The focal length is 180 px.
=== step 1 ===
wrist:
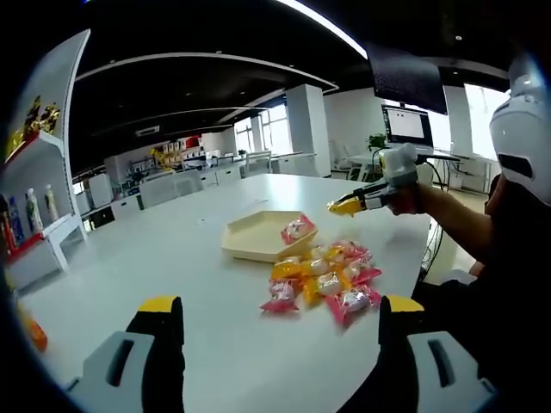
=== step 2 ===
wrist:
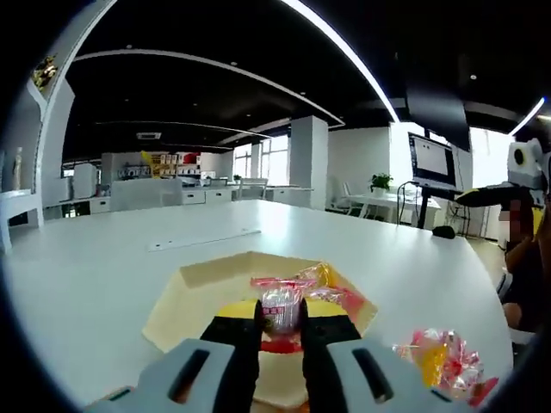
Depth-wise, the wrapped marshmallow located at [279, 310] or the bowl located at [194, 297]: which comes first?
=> That would be the wrapped marshmallow.
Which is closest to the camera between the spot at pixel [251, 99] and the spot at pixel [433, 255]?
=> The closer one is the spot at pixel [433, 255].
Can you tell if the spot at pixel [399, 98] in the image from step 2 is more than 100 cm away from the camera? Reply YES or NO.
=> YES
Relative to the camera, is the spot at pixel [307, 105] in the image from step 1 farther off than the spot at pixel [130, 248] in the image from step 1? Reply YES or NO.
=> YES
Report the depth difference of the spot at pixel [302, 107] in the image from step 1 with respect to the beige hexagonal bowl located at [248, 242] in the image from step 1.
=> That's about 341.6 cm.
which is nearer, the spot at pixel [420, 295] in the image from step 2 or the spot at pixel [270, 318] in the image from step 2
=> The spot at pixel [270, 318] in the image from step 2 is in front.
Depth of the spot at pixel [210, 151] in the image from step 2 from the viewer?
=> Looks like 625.3 cm.
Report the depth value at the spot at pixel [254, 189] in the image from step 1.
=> Roughly 92.9 cm.
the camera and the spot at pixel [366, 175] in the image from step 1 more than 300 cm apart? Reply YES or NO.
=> NO
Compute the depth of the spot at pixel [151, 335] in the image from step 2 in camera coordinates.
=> I'd say 8.2 cm.
